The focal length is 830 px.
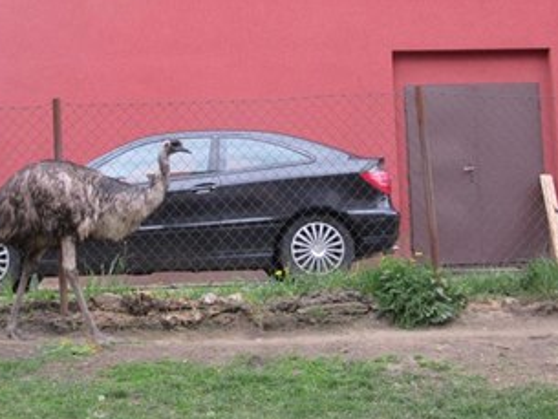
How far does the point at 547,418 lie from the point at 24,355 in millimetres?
3274

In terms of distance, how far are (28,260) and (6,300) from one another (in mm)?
629

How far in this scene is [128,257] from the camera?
7.56 metres

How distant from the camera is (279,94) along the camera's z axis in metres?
10.6

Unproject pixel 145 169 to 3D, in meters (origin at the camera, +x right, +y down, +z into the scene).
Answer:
(-1.25, -0.38, 7.74)

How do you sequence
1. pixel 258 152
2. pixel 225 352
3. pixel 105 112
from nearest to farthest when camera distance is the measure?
pixel 225 352, pixel 258 152, pixel 105 112

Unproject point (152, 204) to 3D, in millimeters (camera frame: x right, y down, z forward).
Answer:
(-905, -39, 5933)

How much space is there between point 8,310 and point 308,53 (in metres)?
5.71

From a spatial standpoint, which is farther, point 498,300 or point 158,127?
point 158,127

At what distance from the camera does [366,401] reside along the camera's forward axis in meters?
4.63

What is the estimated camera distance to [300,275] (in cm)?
700

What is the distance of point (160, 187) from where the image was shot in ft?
19.6

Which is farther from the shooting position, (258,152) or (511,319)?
(258,152)

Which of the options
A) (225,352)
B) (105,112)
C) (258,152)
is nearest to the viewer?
(225,352)

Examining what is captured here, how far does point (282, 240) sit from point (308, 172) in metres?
0.67

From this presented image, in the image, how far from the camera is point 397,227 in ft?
25.5

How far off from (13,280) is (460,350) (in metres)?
3.87

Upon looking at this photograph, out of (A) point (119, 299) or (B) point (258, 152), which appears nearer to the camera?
(A) point (119, 299)

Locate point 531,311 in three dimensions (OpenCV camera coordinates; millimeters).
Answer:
(1926, 787, 6512)

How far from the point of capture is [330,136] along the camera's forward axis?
407 inches

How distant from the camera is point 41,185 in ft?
18.7

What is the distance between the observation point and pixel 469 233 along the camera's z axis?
412 inches

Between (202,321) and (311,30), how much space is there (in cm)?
548
